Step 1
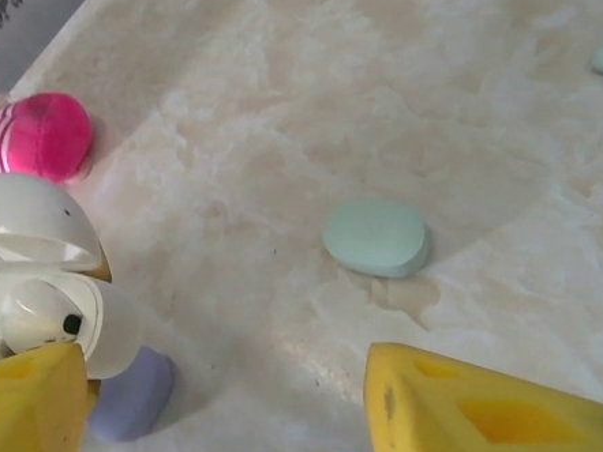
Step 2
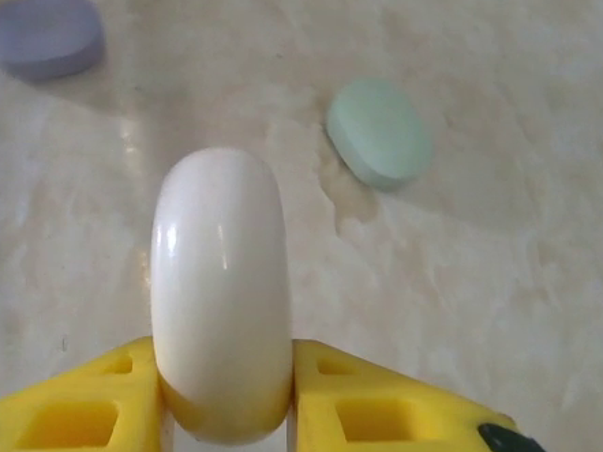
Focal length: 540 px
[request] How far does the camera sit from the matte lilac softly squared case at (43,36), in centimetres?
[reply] 26.8
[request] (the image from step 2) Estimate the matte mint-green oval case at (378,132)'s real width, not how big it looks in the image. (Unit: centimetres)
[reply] 4.5
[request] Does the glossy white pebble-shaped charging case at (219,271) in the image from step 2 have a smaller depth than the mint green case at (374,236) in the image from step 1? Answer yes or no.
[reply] yes
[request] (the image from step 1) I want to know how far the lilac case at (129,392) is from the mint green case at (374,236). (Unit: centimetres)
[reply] 17.4
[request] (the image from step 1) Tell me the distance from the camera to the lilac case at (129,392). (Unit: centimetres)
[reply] 32.4
